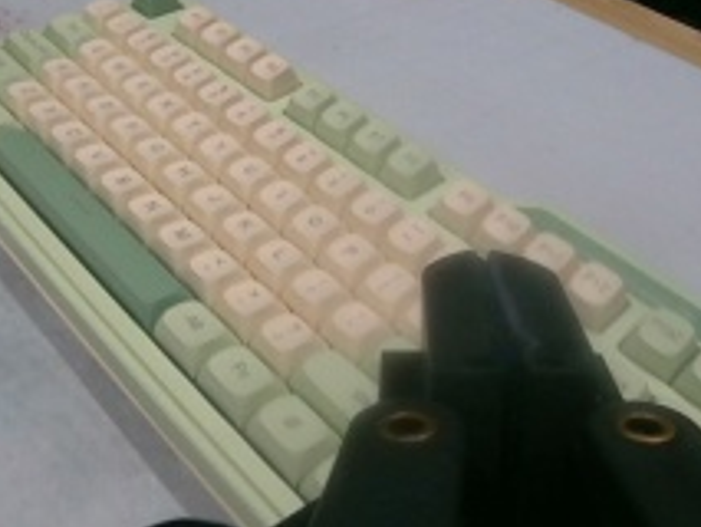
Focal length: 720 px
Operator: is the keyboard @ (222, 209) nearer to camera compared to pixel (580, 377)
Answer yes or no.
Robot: no
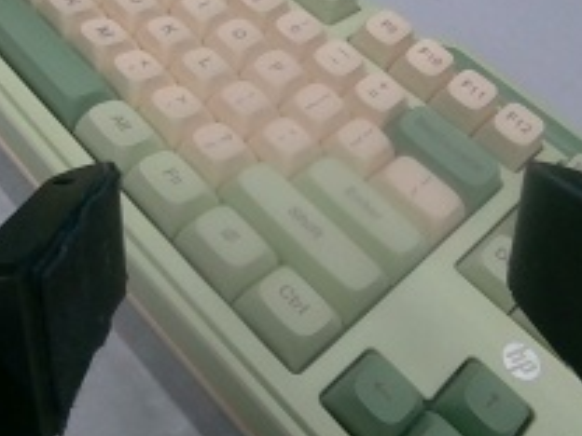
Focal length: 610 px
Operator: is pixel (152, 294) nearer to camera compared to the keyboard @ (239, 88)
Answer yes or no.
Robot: yes
